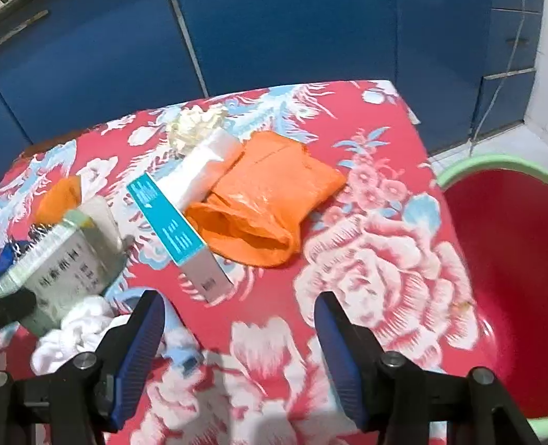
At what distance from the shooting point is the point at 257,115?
320mm

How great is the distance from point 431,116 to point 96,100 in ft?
2.913

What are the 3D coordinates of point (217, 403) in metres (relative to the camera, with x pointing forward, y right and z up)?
(0.156, -0.029, -0.100)

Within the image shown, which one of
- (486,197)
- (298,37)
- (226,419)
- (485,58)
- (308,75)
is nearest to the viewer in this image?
(226,419)

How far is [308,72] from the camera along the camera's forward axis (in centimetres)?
63.5

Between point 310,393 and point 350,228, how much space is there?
0.111 meters

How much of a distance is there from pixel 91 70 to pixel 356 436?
2.092ft

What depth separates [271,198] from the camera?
0.214 meters

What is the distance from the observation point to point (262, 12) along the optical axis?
1.667ft

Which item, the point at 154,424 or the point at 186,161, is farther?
the point at 186,161

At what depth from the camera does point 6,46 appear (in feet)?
1.174

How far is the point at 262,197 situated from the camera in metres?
0.217

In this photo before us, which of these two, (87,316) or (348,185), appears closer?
(87,316)

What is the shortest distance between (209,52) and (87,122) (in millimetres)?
280

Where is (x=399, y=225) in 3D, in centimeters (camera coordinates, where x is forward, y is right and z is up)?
(20.9, 8.6, -0.2)

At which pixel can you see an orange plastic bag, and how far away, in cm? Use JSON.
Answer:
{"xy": [271, 203], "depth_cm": 21.2}

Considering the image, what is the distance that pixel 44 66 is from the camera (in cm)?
42.3

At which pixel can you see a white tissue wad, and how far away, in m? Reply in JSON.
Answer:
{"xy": [72, 329], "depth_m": 0.152}

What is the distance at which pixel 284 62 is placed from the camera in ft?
1.974
